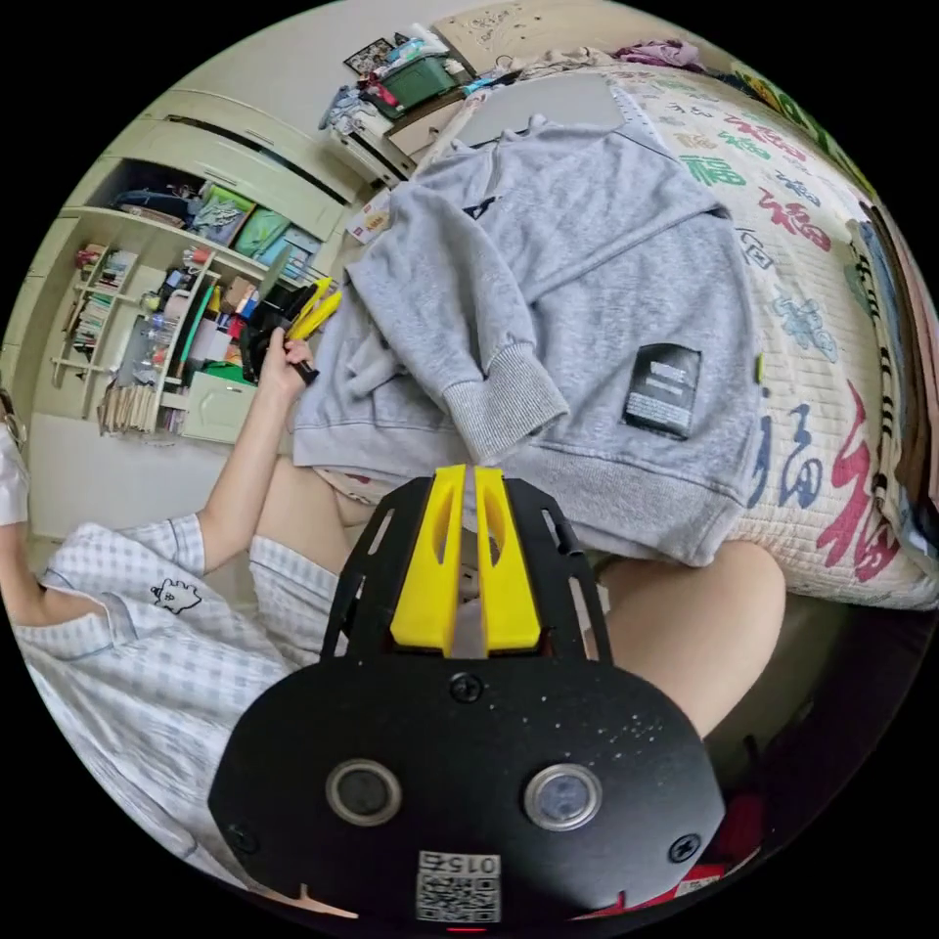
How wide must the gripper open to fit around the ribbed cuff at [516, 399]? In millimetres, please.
99
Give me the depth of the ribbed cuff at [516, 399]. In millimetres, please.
241
